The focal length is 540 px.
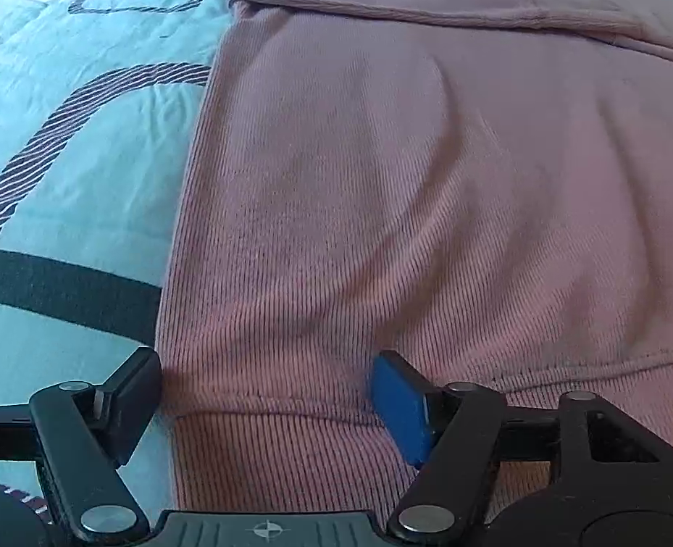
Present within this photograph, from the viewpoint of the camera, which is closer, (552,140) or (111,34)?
(552,140)

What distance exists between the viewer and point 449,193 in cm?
21.8

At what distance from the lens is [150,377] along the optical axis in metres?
0.12

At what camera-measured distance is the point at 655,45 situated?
0.36 metres

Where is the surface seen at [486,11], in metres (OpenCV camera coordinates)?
(0.114, -0.186, 0.352)

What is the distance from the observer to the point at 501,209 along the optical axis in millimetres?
214

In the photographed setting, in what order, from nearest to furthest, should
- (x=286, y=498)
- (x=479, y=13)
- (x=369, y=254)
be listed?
(x=286, y=498)
(x=369, y=254)
(x=479, y=13)

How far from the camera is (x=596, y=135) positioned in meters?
0.26

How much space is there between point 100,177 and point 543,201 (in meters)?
0.19

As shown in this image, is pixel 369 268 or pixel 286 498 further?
pixel 369 268

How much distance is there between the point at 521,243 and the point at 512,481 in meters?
0.10

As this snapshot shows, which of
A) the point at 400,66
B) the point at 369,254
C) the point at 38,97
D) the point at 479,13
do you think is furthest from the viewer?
the point at 479,13

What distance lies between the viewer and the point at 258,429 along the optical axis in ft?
0.47

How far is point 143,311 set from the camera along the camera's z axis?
0.17 meters

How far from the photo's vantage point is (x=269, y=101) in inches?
9.81

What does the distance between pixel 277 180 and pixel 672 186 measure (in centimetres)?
19.1

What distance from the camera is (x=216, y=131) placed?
228 mm

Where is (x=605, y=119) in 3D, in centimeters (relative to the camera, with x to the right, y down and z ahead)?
(15.2, -8.2, 26.8)

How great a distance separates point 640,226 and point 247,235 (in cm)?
16.5

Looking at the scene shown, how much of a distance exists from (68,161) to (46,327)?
0.09 metres

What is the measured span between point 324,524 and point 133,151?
0.20 metres

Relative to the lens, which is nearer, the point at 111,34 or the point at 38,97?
the point at 38,97

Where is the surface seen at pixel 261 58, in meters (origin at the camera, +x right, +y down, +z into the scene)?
(-0.039, -0.117, 0.277)
